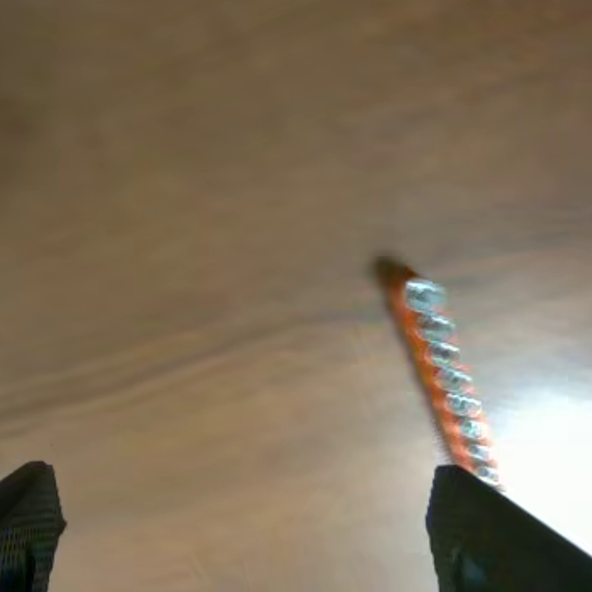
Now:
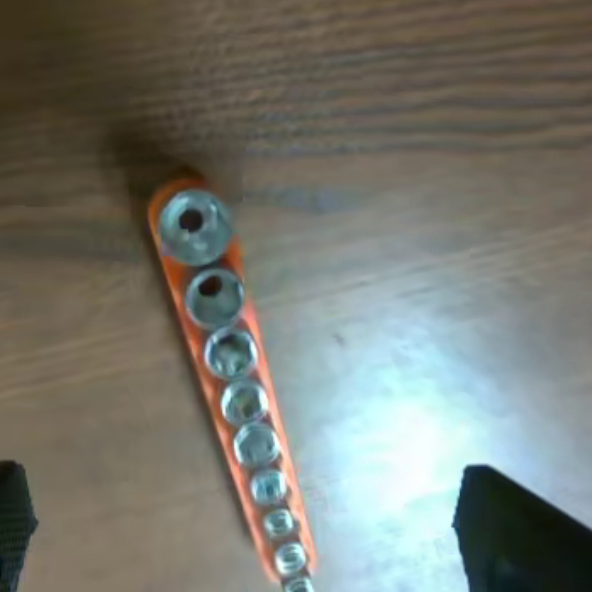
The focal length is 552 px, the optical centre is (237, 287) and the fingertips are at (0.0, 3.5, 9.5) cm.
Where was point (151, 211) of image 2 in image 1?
[394, 293]
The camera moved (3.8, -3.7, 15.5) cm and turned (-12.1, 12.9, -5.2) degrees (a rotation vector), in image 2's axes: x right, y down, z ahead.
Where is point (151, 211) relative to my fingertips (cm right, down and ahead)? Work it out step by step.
Same point in image 1: (394, 293)
Lens distortion: small
Without the rotation = (394, 293) rotated by (12.1, -12.9, 5.2) degrees = (271, 185)
Shift in x = 271 - 151 = 120 px
Pixels from centre = 271 - 237 = 34 px
Depth = (focal length × move right - pixels from centre × move ahead) / shift = (552 × 3.8 - 34 × 15.5) / 120 = (2097.6 - 527) / 120 = 1570.6 / 120 = 13.1 cm
Right of the camera = (x - centre x) × depth / focal length = (151 - 237) × 13.1 / 552 = -2.0 cm
Down from the camera = (y - centre y) × depth / focal length = (211 - 287) × 13.1 / 552 = -1.8 cm
Offset = (right, down, depth) - fingertips = (-2.0, -1.8, 13.1) - (0.0, 3.5, 9.5) = (-2.0, -5.3, 3.6) cm
Is that point where the fingertips would close? no
